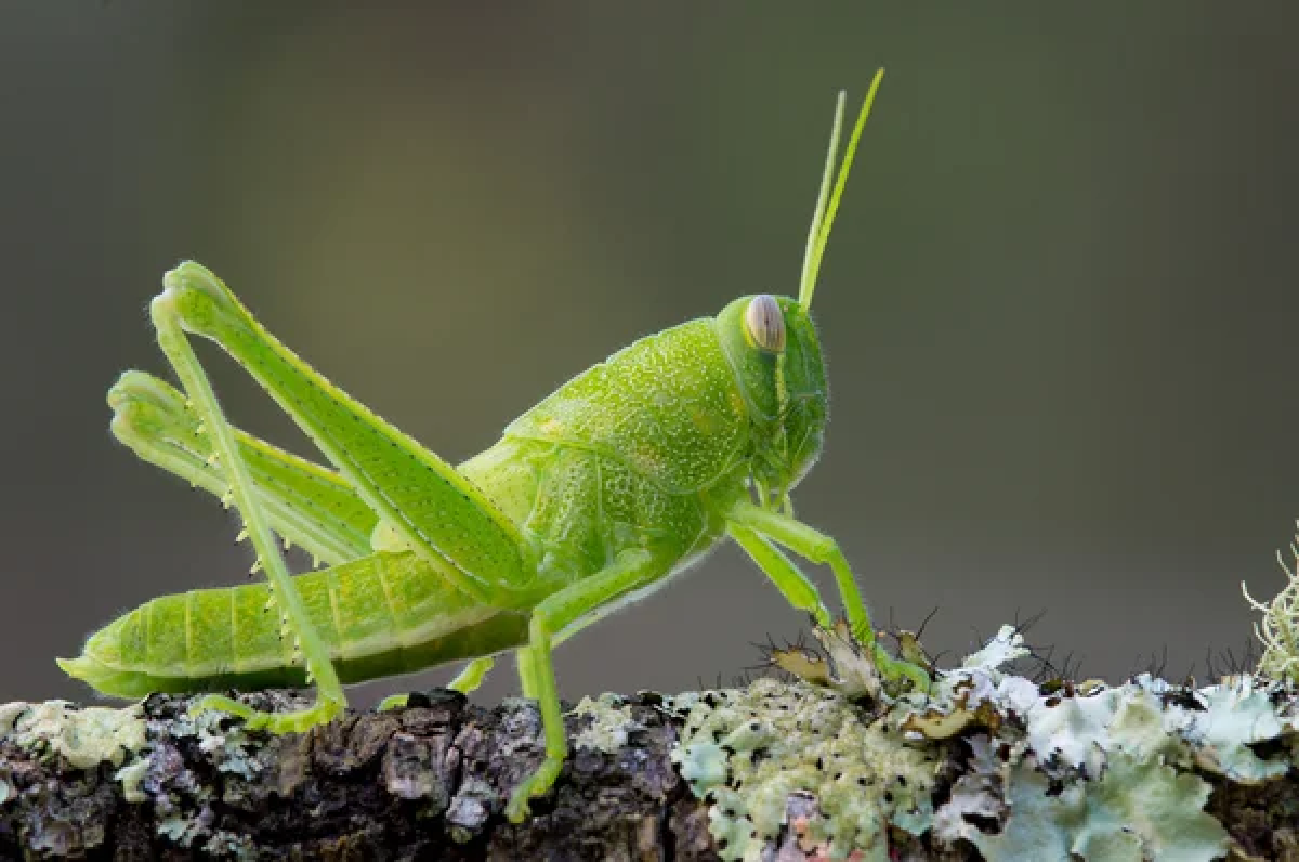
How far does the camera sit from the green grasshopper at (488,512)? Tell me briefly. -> Depth: 6.9 centimetres.
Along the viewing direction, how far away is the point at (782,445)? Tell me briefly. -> Estimated at 7.3 centimetres.
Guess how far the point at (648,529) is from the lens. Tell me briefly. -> Maybe 7.1 centimetres.
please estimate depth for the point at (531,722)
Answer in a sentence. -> The point at (531,722) sits about 5.9 centimetres away.
